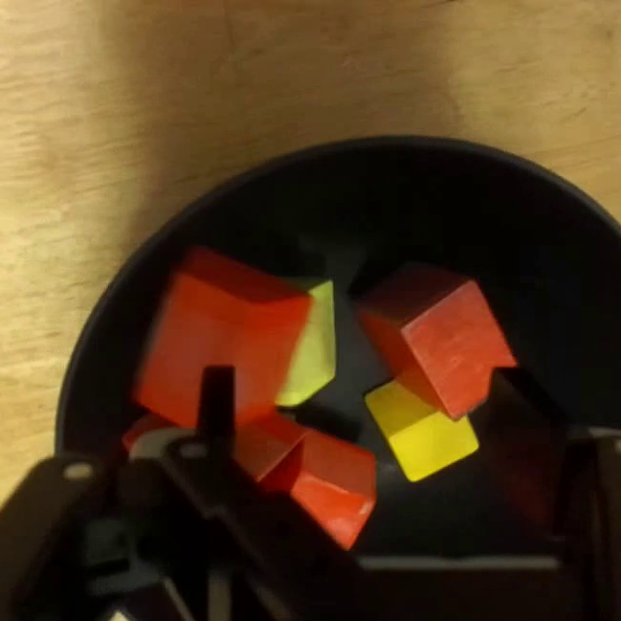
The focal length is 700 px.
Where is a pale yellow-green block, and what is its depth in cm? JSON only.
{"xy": [314, 360], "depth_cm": 21.8}
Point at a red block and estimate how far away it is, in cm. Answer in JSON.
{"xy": [232, 314], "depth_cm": 19.0}
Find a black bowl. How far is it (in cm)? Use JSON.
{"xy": [356, 207], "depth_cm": 22.0}
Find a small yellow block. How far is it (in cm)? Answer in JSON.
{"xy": [432, 441], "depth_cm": 24.4}
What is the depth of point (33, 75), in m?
0.210
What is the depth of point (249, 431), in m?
0.221
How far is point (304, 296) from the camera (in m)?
0.194
